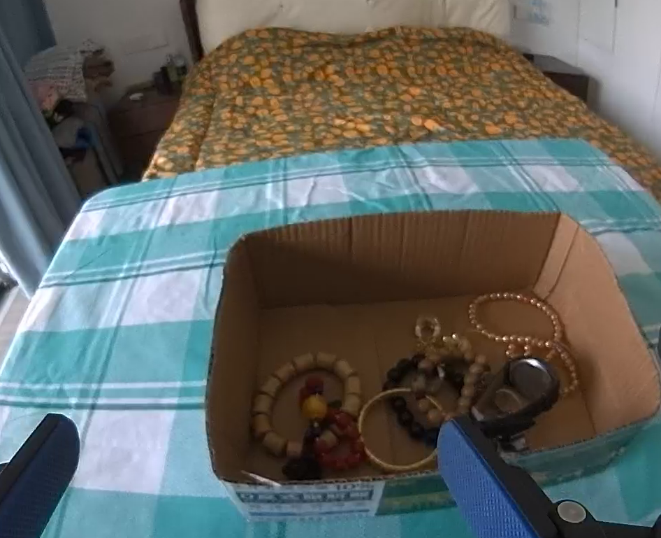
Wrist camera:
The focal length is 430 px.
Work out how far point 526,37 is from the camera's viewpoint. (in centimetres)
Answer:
Approx. 222.7 cm
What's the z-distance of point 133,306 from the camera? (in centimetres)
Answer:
Approx. 41.5 cm
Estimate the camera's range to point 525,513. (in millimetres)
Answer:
Approx. 70 mm
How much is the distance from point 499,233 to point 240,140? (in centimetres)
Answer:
Approx. 122.5 cm
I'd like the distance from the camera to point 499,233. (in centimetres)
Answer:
Approx. 35.5 cm
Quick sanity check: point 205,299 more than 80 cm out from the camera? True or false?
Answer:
False
